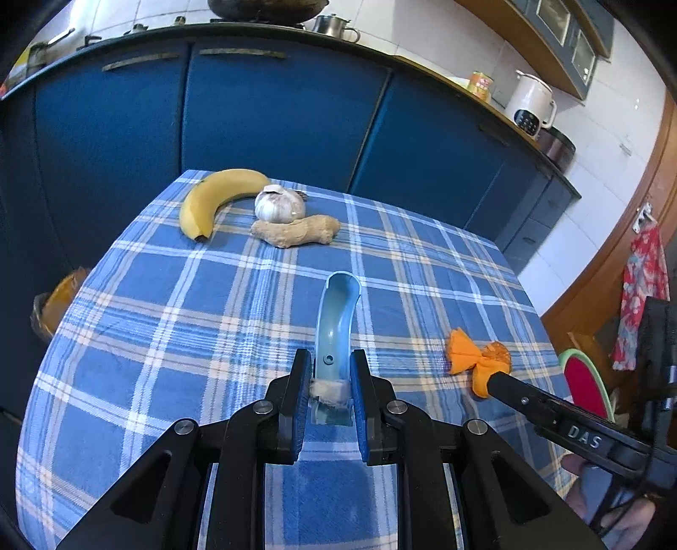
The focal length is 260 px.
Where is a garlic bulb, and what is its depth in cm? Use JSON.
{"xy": [276, 205], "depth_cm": 25.1}
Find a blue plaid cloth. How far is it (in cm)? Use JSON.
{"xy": [177, 327], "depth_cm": 16.2}
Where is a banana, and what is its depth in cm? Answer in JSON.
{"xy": [224, 186], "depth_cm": 25.7}
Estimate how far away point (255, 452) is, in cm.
6.0
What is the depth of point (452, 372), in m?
0.189
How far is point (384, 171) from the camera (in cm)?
56.2
